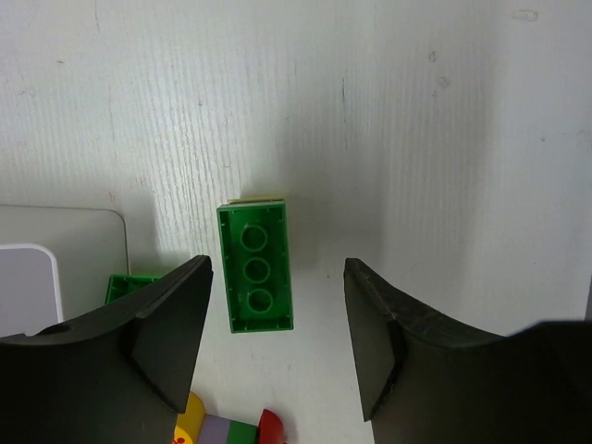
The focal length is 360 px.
<question>If the containers at (29,278) were picked up and set down at the green brick at (256,280), which way would it have moved across the image: left or right?</question>
<answer>Right.</answer>
<question>If the gripper moves 20 mm straight forward, do its fingertips overshoot the position level with the green brick at (256,280)?</question>
<answer>Yes.</answer>
